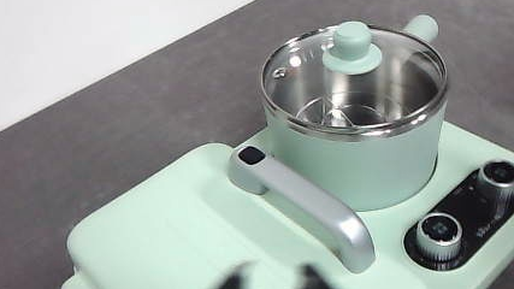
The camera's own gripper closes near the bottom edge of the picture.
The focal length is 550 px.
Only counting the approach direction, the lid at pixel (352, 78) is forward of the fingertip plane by 13.6 inches.
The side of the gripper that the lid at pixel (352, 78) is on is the right.
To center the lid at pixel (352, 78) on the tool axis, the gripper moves 2.5 inches right and 1.3 inches down.
